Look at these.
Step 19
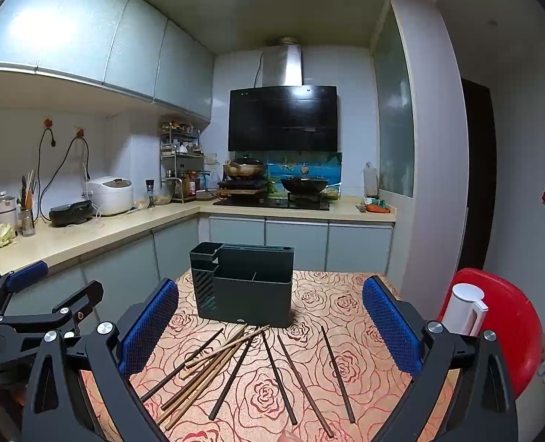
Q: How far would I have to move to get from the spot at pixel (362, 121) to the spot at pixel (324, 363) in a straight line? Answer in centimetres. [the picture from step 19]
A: approximately 173 centimetres
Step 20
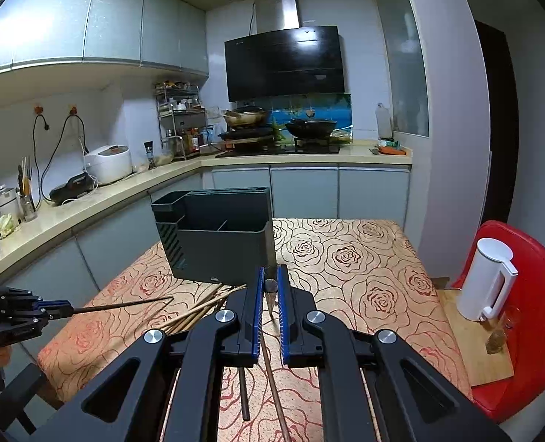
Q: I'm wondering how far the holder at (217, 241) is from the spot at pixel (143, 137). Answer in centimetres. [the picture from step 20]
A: approximately 131 centimetres
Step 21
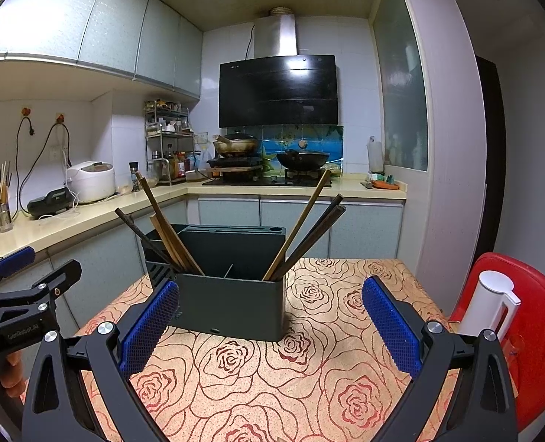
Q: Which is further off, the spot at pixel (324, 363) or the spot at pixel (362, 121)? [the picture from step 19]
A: the spot at pixel (362, 121)
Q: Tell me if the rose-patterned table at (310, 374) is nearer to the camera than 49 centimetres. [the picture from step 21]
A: yep
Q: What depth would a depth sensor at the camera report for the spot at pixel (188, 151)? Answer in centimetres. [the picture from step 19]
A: approximately 162 centimetres
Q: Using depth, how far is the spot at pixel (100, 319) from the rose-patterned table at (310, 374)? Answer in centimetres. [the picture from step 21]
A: approximately 38 centimetres
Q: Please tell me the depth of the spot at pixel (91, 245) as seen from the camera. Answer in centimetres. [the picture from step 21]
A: approximately 63 centimetres
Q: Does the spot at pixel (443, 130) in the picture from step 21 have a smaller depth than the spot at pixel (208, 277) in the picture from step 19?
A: nope
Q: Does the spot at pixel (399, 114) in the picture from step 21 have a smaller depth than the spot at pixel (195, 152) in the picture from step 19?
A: yep
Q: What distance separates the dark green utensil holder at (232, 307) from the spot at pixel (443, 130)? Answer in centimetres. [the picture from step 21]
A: approximately 93 centimetres
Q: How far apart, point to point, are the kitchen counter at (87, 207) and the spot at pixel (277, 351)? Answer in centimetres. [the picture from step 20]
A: approximately 81 centimetres
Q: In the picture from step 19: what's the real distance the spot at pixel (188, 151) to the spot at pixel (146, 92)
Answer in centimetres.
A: approximately 64 centimetres
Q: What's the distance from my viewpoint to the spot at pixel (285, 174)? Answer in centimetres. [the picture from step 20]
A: approximately 120 centimetres
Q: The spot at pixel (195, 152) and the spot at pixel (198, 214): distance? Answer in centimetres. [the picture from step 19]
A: approximately 62 centimetres
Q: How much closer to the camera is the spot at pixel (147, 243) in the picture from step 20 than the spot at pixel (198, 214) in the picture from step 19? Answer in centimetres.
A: 46 centimetres
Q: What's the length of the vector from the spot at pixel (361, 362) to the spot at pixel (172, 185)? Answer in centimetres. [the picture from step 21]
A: approximately 144 centimetres
